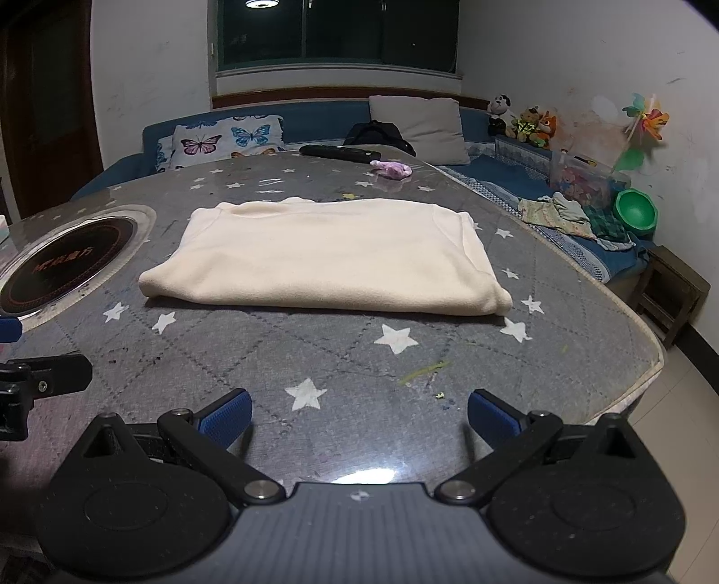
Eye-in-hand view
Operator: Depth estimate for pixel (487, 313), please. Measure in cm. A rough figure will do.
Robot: 22 centimeters
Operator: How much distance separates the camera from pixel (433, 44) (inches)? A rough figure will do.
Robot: 88 inches
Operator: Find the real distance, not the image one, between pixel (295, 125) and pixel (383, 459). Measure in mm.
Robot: 1924 millimeters
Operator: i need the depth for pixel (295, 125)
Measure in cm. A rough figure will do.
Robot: 166 centimeters
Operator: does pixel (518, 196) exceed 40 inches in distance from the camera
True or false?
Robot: True
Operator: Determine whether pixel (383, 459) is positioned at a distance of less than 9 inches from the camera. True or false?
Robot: True
